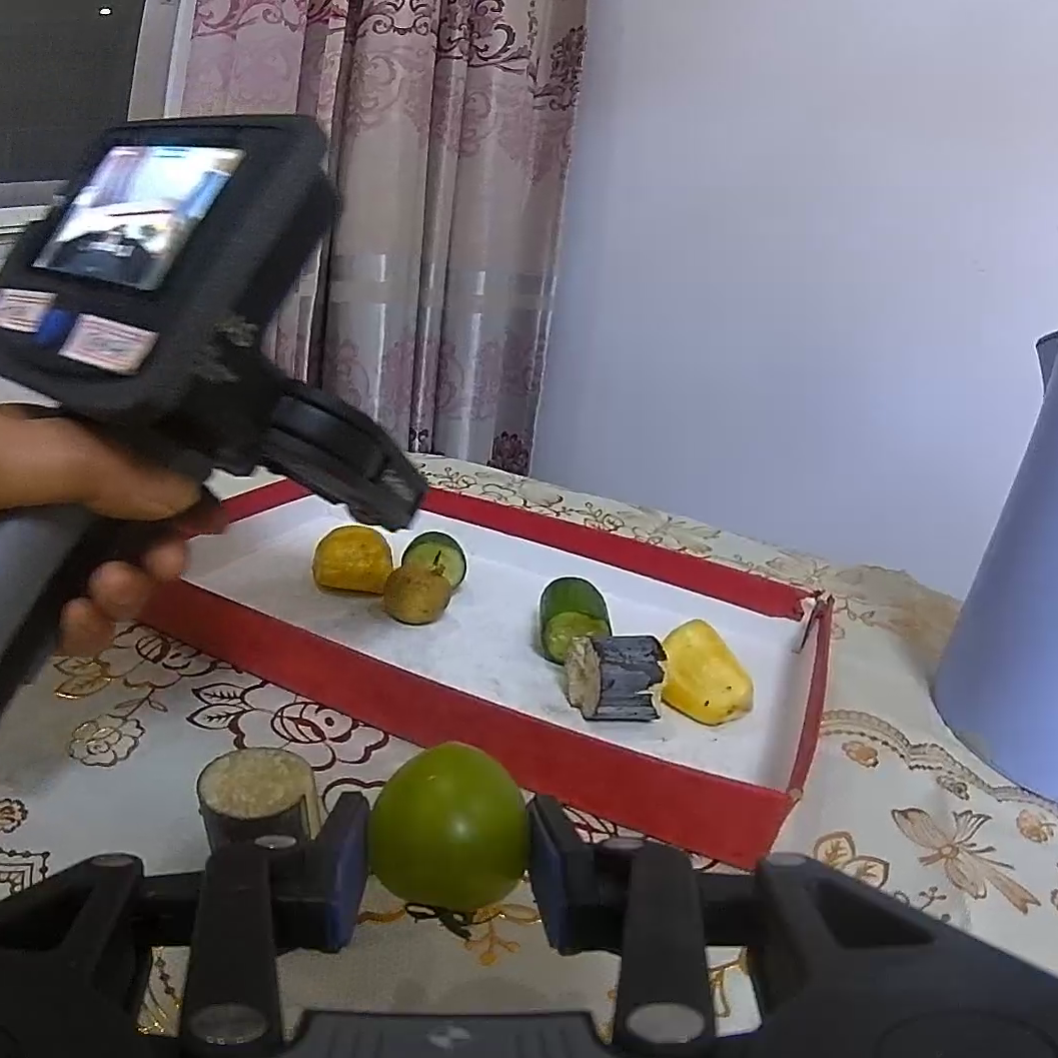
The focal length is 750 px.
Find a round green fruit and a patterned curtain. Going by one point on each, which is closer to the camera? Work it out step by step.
Round green fruit: pixel (450, 836), depth ~ 12.3 cm
Patterned curtain: pixel (450, 215), depth ~ 99.5 cm
Compare the depths: 12.3 < 99.5
Closer: round green fruit
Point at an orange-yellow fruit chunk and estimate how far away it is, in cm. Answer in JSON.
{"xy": [352, 561], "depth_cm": 37.1}
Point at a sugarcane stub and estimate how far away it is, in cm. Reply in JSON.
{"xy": [255, 796], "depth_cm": 19.9}
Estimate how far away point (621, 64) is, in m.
0.991
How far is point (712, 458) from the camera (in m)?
1.108
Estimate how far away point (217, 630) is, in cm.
30.6
